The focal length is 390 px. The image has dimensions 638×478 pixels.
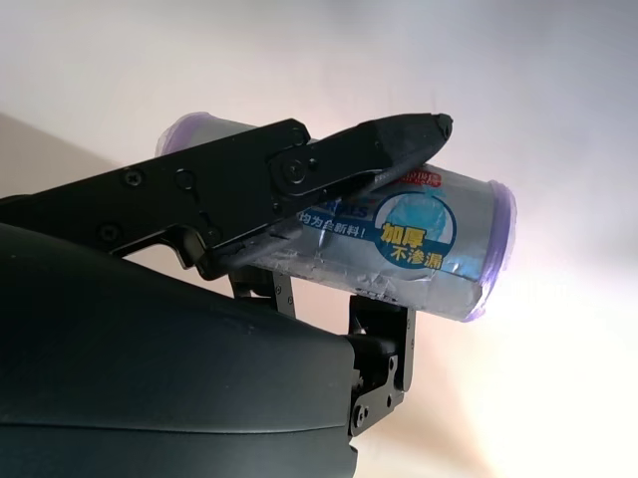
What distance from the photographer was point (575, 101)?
0.18m

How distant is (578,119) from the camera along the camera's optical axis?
181mm

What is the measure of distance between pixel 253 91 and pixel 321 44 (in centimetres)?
5.4

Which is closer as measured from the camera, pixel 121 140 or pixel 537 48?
pixel 537 48

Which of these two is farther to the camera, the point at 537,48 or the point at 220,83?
the point at 220,83

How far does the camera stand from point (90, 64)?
0.869ft

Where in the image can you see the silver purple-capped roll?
[419, 245]

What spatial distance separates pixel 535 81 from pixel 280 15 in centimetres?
13.7

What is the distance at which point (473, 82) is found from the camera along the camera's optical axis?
0.20 m

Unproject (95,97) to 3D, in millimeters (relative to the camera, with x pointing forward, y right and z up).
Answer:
(281, -168, 104)

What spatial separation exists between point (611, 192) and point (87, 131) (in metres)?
0.35

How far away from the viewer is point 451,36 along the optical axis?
188 millimetres

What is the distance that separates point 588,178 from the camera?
19.9 centimetres

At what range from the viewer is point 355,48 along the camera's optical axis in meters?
0.21

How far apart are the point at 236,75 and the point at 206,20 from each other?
33mm

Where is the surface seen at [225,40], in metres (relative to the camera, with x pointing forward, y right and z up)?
(0.232, -0.060, 0.119)

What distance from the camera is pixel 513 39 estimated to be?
174 mm

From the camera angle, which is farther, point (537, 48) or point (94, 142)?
point (94, 142)
